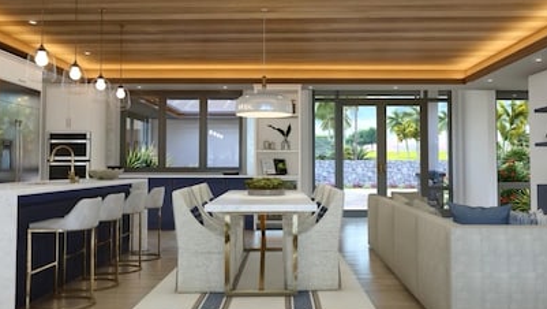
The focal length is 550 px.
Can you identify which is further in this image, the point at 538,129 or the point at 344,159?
the point at 344,159

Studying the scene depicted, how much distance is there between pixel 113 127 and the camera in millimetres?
8978

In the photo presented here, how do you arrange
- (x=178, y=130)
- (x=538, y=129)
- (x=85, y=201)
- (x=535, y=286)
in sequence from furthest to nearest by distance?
(x=178, y=130) → (x=538, y=129) → (x=85, y=201) → (x=535, y=286)

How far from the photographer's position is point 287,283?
14.2 feet

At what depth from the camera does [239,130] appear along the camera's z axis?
363 inches

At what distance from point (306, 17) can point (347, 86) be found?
2971 mm

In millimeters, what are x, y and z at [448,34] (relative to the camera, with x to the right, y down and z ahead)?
(1980, -1353, 6111)

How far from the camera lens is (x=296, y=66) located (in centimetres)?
811

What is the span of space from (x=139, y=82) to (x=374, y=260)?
4.56 metres

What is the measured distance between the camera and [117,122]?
358 inches

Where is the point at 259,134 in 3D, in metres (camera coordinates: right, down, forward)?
(-0.21, -0.31, 8.62)

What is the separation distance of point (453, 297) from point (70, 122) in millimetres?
6541

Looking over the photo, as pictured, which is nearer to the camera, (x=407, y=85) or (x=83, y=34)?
(x=83, y=34)

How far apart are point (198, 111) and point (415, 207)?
551 cm

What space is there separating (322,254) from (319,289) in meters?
0.27

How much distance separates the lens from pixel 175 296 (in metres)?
4.19

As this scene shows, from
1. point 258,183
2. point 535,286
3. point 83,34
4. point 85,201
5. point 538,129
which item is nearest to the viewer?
point 535,286

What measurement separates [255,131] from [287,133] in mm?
492

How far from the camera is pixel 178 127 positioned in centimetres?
925

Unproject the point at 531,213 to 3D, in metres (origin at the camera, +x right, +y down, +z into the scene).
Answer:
(1.64, 0.38, 3.43)

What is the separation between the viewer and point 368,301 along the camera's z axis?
394 cm

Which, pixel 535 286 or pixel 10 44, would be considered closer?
pixel 535 286

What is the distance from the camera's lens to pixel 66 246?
4529 mm
